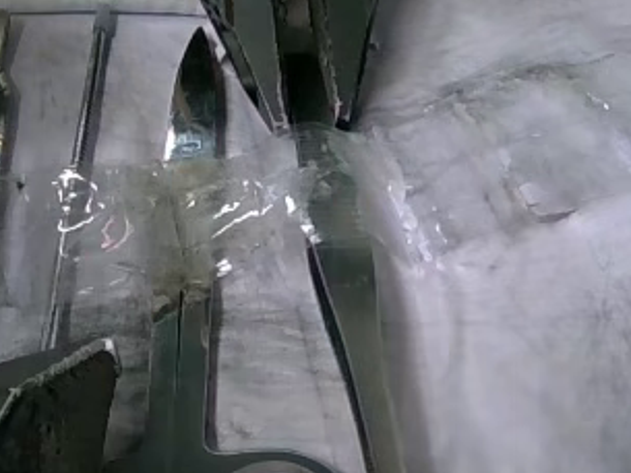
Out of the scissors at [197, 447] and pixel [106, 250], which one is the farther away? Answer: pixel [106, 250]
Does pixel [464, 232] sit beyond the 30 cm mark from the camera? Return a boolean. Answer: false
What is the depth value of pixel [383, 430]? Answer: approx. 10.0 cm
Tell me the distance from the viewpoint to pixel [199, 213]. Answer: approx. 12.8 cm
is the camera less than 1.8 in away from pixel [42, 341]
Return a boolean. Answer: false
